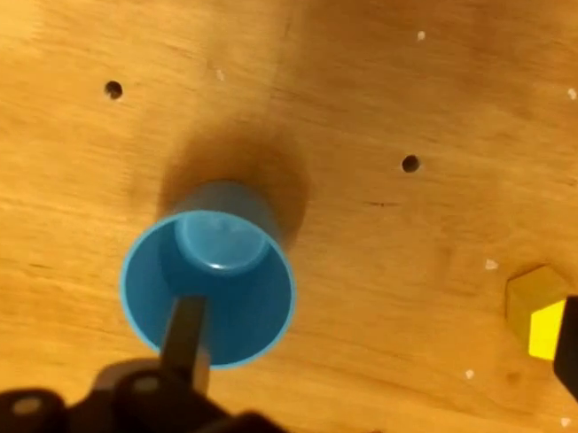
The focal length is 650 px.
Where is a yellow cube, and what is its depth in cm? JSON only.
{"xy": [540, 288], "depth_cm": 36.2}
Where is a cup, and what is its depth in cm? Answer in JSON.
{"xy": [209, 254], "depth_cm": 37.4}
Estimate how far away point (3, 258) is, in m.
0.38
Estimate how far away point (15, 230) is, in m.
0.37
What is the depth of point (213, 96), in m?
0.34
